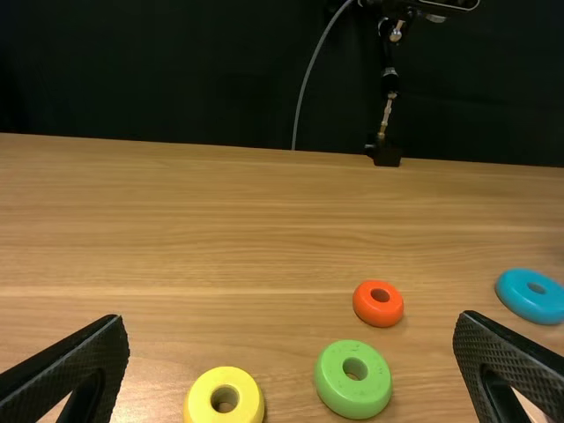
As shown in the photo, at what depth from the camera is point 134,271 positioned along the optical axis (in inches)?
12.36

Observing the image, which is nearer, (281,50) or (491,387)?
(491,387)

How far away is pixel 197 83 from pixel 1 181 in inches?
12.91

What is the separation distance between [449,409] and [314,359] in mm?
97

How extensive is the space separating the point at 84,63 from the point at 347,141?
1.626ft

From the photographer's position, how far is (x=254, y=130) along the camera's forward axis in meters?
0.663

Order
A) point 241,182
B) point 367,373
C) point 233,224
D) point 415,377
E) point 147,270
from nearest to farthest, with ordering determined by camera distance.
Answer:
point 367,373, point 415,377, point 147,270, point 233,224, point 241,182

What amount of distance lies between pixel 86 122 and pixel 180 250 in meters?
0.415

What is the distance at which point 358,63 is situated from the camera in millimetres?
642

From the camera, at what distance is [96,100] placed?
0.596 m

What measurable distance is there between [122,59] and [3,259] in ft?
1.297

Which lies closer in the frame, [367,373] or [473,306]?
[367,373]

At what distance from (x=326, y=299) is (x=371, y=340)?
2.11 inches

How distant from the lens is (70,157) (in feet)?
1.639

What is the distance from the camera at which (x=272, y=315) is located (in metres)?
0.288

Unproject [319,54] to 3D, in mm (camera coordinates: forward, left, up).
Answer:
(625, -63, 284)

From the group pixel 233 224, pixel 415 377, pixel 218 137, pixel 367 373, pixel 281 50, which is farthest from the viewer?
pixel 218 137

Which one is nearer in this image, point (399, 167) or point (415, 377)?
point (415, 377)

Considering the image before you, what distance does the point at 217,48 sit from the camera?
58.2 centimetres

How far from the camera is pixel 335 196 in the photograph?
48.5 cm

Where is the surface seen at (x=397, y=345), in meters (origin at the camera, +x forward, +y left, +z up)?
(0.276, -0.091, -0.109)

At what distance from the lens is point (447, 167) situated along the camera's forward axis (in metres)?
0.638

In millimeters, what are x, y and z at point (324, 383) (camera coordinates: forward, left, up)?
(223, -26, -113)
